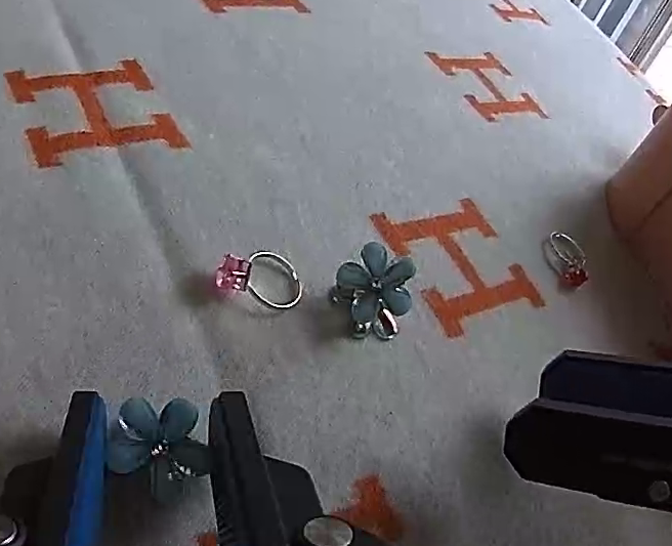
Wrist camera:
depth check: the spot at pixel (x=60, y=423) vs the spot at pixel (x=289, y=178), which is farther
the spot at pixel (x=289, y=178)
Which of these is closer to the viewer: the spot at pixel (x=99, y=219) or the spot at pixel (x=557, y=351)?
the spot at pixel (x=99, y=219)
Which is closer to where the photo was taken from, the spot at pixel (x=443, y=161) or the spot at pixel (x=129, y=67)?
the spot at pixel (x=129, y=67)
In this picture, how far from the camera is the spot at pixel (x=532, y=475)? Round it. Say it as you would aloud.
fourteen centimetres
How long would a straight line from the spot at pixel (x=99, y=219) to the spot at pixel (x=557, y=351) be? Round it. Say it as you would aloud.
fourteen centimetres
